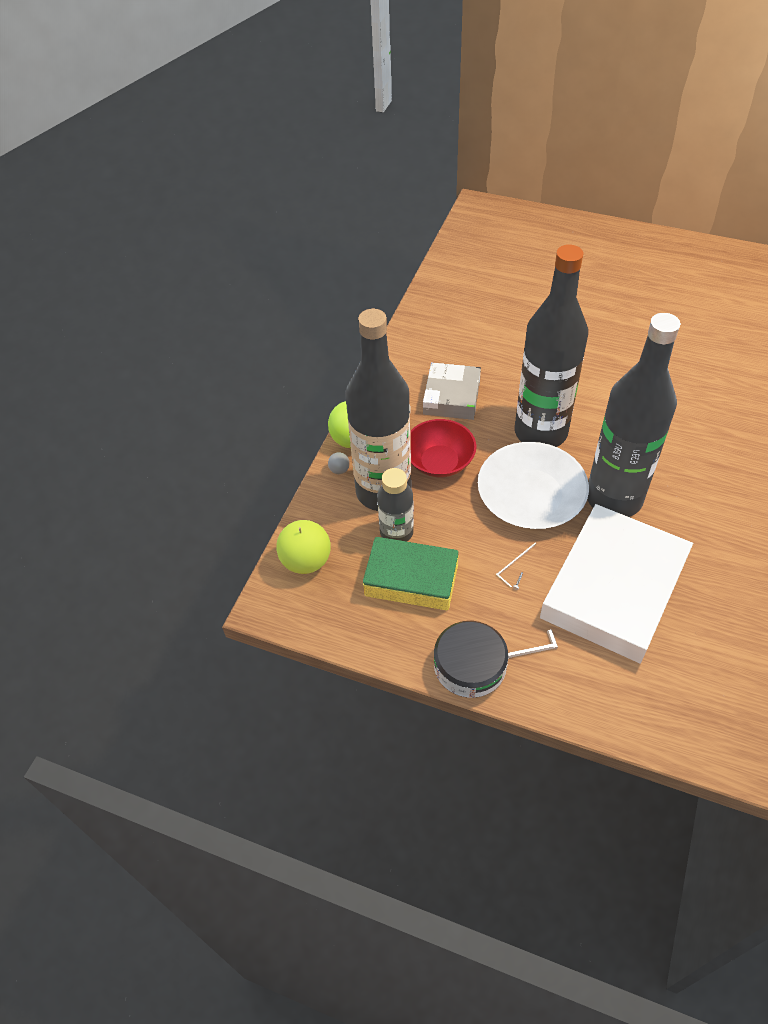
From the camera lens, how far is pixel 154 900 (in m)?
1.762

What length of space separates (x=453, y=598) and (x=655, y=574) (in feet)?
0.799

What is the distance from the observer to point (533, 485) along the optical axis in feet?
3.812

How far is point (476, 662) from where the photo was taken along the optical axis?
978mm

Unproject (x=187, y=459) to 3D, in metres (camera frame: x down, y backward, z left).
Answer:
(-0.149, -2.455, 0.558)

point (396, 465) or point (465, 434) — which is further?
point (465, 434)

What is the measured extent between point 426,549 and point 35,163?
3.053 meters

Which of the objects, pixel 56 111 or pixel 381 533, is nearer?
pixel 381 533

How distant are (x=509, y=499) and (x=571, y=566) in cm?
14.5

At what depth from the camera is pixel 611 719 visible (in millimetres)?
968

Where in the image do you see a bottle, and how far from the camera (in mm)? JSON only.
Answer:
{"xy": [553, 357], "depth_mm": 1063}

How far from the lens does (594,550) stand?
1.059 meters

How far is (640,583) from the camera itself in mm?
1029

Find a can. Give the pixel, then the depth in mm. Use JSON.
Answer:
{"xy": [470, 659], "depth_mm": 980}

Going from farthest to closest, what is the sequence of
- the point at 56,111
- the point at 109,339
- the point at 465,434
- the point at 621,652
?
the point at 56,111 → the point at 109,339 → the point at 465,434 → the point at 621,652

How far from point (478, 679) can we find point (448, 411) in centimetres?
42.7

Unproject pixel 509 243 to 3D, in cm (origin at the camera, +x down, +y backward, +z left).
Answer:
(-45.8, -147.5, -21.4)

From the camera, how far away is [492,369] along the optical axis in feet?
4.263

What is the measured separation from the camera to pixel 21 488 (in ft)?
7.925
